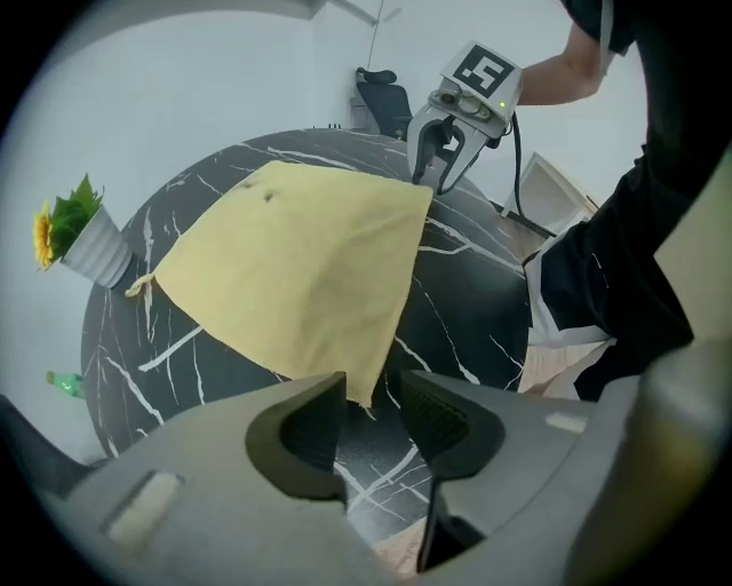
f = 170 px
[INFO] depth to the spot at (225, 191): 209 mm
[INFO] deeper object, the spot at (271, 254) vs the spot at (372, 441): the spot at (271, 254)
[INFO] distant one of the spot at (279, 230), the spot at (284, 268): the spot at (279, 230)
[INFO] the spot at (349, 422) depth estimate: 94 mm
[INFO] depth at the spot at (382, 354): 117 mm
